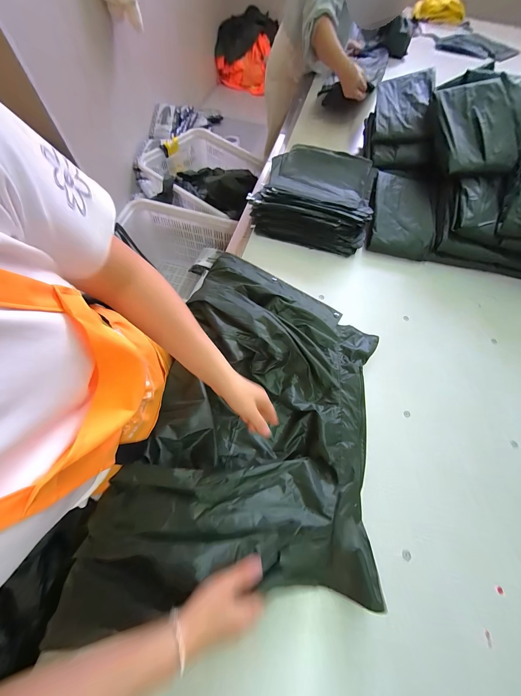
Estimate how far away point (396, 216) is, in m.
0.71
